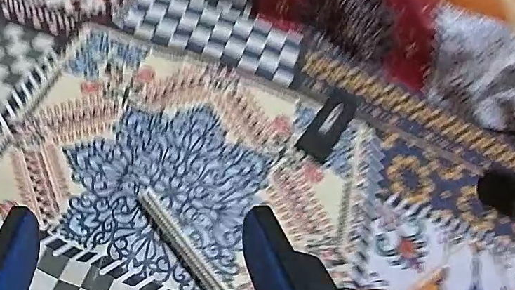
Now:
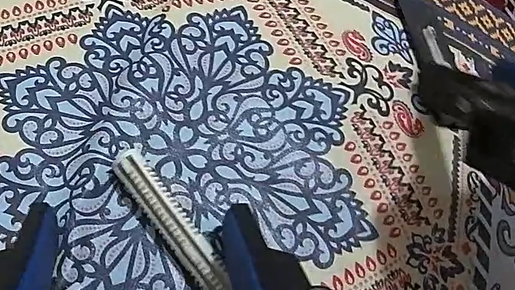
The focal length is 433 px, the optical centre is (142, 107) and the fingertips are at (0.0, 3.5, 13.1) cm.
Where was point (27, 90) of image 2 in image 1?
[83, 157]
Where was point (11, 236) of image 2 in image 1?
[81, 237]
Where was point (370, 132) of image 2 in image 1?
[285, 180]
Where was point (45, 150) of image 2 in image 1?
[97, 192]
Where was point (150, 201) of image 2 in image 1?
[158, 217]
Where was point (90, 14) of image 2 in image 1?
[117, 109]
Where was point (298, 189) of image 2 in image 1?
[238, 213]
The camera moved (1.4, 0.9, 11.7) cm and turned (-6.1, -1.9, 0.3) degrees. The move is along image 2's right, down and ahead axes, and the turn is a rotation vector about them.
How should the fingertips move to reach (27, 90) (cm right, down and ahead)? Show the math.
Match in image 1: (83, 157)
Lens distortion: small
With the camera's turn undone = (83, 157) rotated by (6.1, 1.9, -0.3) degrees = (98, 111)
Shift in x = 98 - 27 = 71 px
Pixels from centre = 98 - 142 = -44 px
Depth = (focal length · move right - pixels from centre · move ahead) / shift = (433 · 1.4 - (-44) · 11.7) / 71 = (606.2 - (-514.8)) / 71 = 1121 / 71 = 15.8 cm
Right of the camera = (x - centre x) · depth / focal length = (27 - 142) · 15.8 / 433 = -4.2 cm
Down from the camera = (y - centre y) · depth / focal length = (90 - 107) · 15.8 / 433 = -0.6 cm
Offset = (right, down, depth) - fingertips = (-4.2, -0.6, 15.8) - (0.0, 3.5, 13.1) = (-4.2, -4.1, 2.7) cm
Between the fingers? no
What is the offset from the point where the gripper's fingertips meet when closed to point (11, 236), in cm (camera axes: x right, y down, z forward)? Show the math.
Match in image 1: (81, 237)
Lens distortion: significant, but it mostly cancels in the depth
With the camera's turn undone = (81, 237) rotated by (6.1, 1.9, -0.3) degrees = (98, 188)
Shift in x = 98 - 11 = 87 px
Pixels from centre = 98 - 142 = -44 px
Depth = (focal length · move right - pixels from centre · move ahead) / shift = (433 · 1.4 - (-44) · 11.7) / 87 = (606.2 - (-514.8)) / 87 = 1121 / 87 = 12.9 cm
Right of the camera ≈ -4.2 cm
Down from the camera ≈ 4.1 cm
Offset = (right, down, depth) - fingertips = (-4.2, 4.1, 12.9) - (0.0, 3.5, 13.1) = (-4.2, 0.6, -0.2) cm
Between the fingers? maybe
